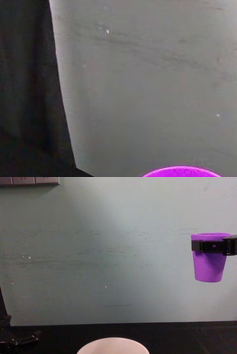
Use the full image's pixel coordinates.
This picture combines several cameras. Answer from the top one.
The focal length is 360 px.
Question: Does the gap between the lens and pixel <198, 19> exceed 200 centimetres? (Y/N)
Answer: N

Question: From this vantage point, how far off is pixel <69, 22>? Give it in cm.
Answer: 99.2 centimetres, roughly.

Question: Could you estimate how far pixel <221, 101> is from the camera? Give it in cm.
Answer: Depth: 76.6 centimetres.

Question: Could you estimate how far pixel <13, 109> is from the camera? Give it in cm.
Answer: Around 102.2 centimetres.

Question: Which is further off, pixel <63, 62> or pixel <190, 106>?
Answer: I'd go with pixel <63, 62>.

